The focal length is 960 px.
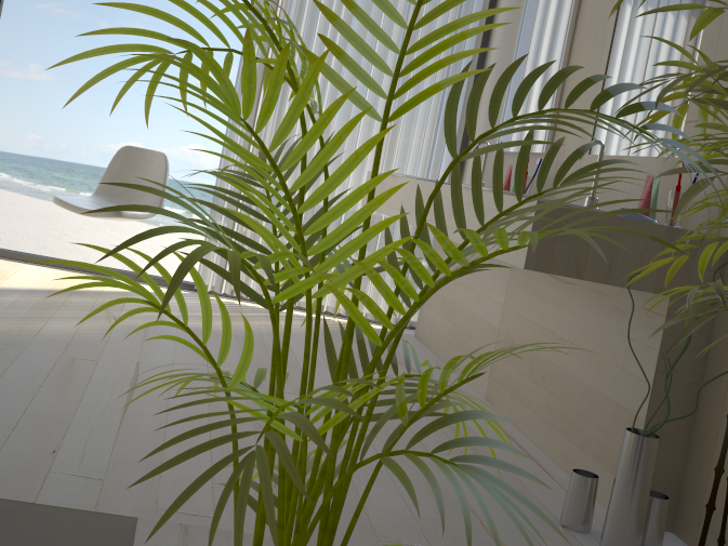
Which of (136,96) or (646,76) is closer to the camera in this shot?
(646,76)

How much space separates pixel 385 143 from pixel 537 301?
5.70ft

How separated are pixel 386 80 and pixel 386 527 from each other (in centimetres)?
306

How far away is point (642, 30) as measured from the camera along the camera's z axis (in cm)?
320

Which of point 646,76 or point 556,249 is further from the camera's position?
point 646,76

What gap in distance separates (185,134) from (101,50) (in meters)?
13.8

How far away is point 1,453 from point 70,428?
10.7 inches

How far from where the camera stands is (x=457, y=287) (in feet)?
14.2

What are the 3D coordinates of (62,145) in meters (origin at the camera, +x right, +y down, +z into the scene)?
(-4.62, -1.94, 14.40)

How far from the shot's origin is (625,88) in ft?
4.16

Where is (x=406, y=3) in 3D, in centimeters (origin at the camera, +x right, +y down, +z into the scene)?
(22, -136, 475)

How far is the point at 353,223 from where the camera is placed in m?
1.09

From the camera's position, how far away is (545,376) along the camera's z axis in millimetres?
3195

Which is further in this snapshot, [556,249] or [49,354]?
[49,354]

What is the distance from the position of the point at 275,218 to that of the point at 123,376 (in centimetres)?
198

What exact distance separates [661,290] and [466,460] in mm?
1489

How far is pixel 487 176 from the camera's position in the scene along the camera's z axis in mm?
4603

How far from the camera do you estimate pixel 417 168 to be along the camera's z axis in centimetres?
486

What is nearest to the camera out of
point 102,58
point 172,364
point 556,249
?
point 556,249

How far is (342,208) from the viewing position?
107 cm

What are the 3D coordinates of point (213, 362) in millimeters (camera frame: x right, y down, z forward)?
(-179, 106, 1147)

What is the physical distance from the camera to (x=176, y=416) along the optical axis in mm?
2669

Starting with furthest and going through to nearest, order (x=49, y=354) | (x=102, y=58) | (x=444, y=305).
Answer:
1. (x=102, y=58)
2. (x=444, y=305)
3. (x=49, y=354)
